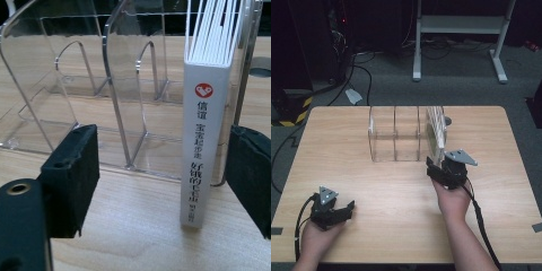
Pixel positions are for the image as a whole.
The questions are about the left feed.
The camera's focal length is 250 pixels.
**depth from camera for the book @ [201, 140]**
Roughly 10.1 cm from the viewpoint.

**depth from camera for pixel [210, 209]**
Roughly 18.6 cm from the viewpoint.

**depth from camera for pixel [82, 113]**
Roughly 29.3 cm from the viewpoint.

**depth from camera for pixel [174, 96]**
Roughly 28.9 cm from the viewpoint.

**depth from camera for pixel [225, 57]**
Roughly 9.5 cm from the viewpoint.

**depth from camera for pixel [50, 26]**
Roughly 21.5 cm from the viewpoint.

